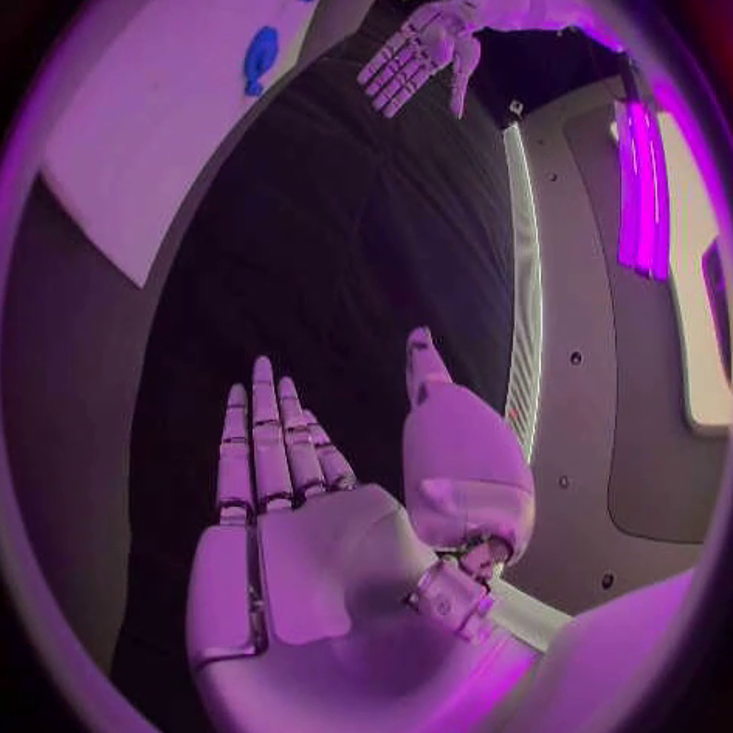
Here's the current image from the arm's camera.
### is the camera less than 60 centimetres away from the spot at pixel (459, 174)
No

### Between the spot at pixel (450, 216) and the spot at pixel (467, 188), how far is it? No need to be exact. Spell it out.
Forty centimetres

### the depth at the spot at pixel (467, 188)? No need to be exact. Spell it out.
One hundred twenty centimetres

